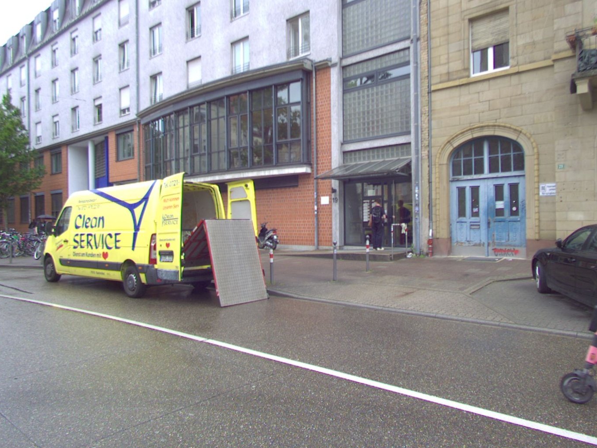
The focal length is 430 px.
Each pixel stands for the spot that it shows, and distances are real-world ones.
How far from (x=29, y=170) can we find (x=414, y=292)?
33.3 metres

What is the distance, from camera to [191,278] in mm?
9274

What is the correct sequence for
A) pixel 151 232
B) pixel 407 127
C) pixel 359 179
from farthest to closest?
pixel 359 179 → pixel 407 127 → pixel 151 232

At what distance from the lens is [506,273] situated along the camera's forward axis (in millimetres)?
10315

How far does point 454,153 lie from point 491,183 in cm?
150

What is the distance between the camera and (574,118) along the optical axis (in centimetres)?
1125

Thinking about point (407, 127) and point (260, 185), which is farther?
point (260, 185)

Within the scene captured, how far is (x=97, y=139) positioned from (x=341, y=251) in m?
21.8

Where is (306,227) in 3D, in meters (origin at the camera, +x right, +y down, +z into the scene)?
(0.33, 0.14, 17.75)

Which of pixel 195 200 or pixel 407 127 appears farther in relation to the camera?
pixel 407 127

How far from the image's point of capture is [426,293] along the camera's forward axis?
28.7 feet

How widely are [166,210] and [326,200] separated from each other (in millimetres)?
9386

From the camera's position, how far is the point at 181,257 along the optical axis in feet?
26.6

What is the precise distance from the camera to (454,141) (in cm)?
1368

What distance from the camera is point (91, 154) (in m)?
31.2

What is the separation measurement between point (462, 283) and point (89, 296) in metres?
8.48

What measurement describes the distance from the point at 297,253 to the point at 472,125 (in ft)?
24.7

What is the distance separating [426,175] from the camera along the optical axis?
14335 millimetres

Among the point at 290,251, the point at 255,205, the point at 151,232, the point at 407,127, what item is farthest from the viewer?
the point at 290,251

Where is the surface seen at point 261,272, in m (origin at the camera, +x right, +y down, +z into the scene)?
(-0.76, 0.98, 9.04)

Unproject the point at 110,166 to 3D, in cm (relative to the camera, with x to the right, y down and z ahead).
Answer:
(-1235, -368, 2866)

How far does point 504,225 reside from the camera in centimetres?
1307

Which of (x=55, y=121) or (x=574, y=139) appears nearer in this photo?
(x=574, y=139)
